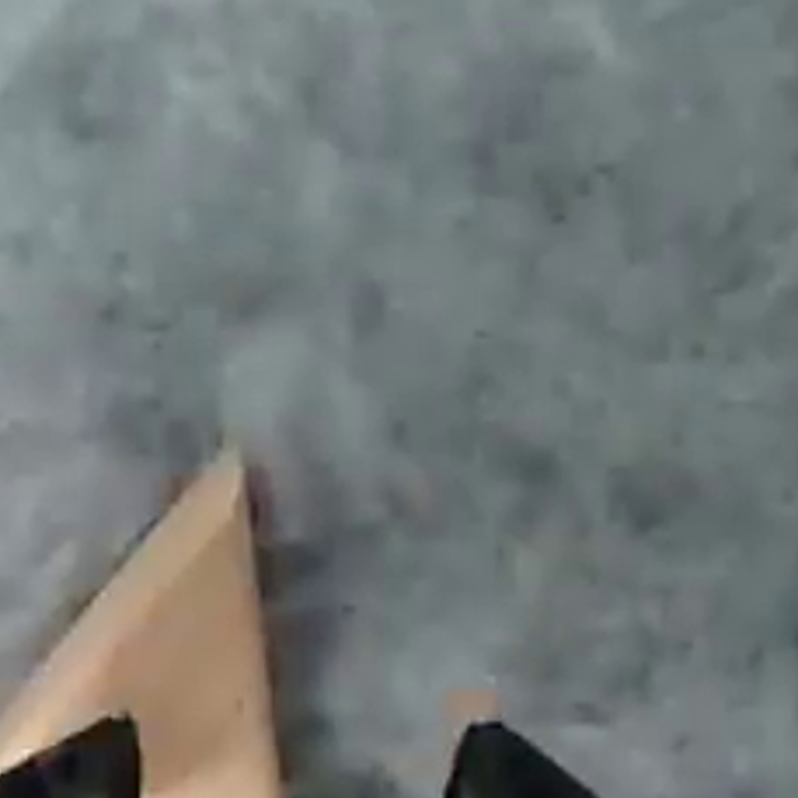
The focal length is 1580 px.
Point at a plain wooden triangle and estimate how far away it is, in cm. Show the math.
Pixel: (165, 653)
Opposite edges: (82, 620), (281, 783)
Size in pixels = √((281 - 82)² + (783 - 620)²) = 257 px
Real size ≈ 2.1 cm
Distance = focal length × real size / size in pixels = 1580 × 2.1 / 257 = 12.9 cm
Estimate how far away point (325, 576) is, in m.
0.129
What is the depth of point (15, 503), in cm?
12.8
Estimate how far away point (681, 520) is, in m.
0.126
